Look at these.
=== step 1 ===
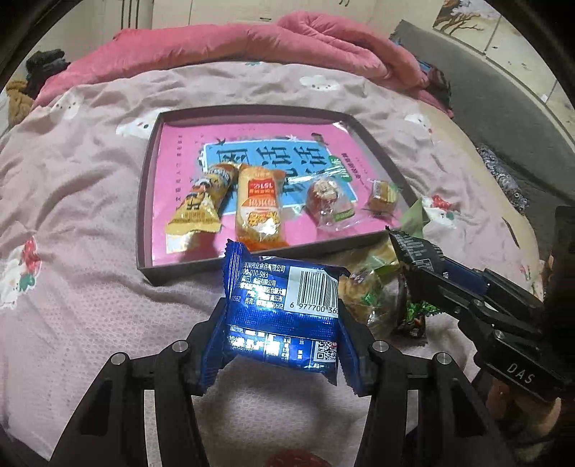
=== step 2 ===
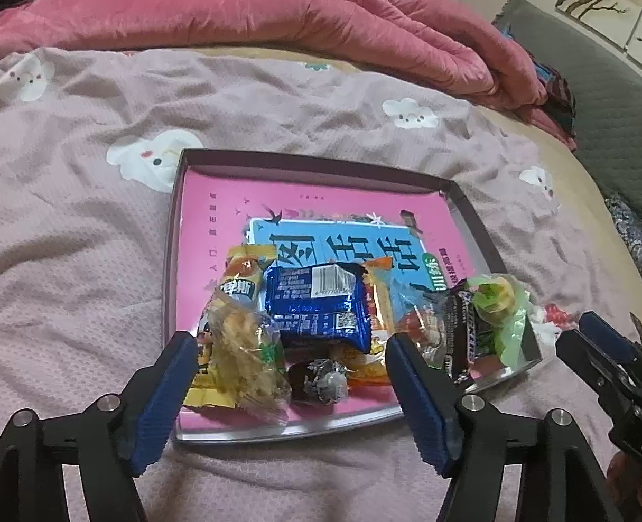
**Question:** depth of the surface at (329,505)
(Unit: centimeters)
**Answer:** 15.7 cm

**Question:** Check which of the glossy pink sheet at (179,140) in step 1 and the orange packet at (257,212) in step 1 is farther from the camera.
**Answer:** the glossy pink sheet

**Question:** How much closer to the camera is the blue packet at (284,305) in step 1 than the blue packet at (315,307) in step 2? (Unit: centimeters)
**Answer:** 10.0 cm

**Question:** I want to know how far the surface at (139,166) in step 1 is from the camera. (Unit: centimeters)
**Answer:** 19.7 cm

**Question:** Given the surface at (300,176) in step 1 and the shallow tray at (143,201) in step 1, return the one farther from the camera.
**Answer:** the surface at (300,176) in step 1

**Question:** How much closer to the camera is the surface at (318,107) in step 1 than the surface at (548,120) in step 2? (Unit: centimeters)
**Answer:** 74.5 cm

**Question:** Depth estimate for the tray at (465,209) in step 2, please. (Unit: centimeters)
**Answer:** 34.5 cm

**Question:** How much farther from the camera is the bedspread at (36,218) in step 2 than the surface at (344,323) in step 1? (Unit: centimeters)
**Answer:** 8.2 cm

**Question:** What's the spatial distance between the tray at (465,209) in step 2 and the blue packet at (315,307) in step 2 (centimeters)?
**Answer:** 24.0 cm

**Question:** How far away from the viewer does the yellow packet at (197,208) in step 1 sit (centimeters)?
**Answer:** 14.8 cm

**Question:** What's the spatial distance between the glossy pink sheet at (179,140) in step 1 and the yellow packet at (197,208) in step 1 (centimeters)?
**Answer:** 15.6 cm

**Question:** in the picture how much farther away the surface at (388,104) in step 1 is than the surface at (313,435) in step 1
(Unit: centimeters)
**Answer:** 33.9 cm

